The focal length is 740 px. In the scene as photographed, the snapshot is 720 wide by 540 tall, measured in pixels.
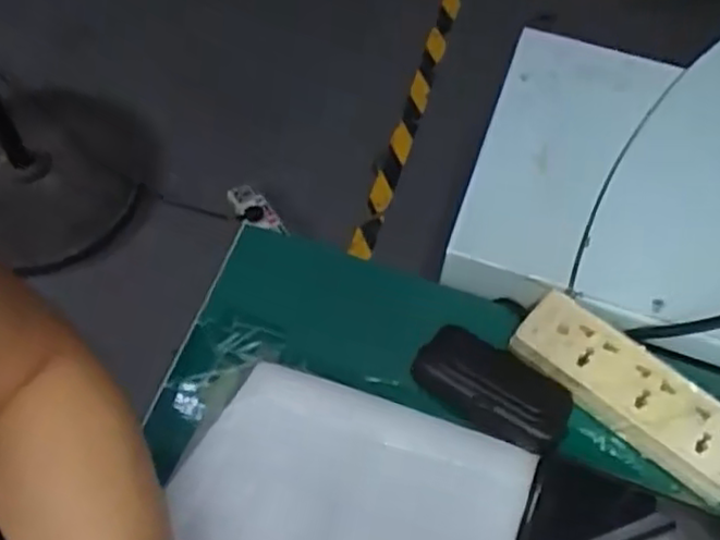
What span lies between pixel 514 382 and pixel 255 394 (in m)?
0.174

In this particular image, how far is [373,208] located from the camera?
5.455 ft

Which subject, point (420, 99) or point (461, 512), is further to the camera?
point (420, 99)

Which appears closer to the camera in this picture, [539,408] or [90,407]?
[90,407]

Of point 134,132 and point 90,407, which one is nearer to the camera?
point 90,407

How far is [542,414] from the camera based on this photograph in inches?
18.91

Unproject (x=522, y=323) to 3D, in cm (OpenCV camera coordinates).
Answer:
(11.3, 3.7, 51.7)

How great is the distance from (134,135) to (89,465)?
1.351 m

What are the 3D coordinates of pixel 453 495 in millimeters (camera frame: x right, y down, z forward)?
(60, 145, 476)

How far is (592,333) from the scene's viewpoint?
20.31 inches

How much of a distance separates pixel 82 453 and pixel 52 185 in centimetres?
135.2

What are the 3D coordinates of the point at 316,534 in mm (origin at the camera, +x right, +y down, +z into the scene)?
(-27, 166, 469)

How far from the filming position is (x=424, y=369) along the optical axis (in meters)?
0.505

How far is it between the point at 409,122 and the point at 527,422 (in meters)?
1.415

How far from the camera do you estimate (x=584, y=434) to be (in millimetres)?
521

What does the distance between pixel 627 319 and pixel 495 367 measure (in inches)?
4.16

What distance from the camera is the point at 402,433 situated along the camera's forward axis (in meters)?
0.497

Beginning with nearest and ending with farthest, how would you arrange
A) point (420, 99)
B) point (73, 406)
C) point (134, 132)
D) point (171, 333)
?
point (73, 406)
point (171, 333)
point (134, 132)
point (420, 99)

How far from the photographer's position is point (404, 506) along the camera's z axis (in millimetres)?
476

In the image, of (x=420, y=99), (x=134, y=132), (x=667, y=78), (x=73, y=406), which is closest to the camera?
(x=73, y=406)

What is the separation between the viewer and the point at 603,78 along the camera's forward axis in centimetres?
63.1

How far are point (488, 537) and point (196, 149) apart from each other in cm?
125.7

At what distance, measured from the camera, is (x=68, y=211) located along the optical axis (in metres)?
1.536
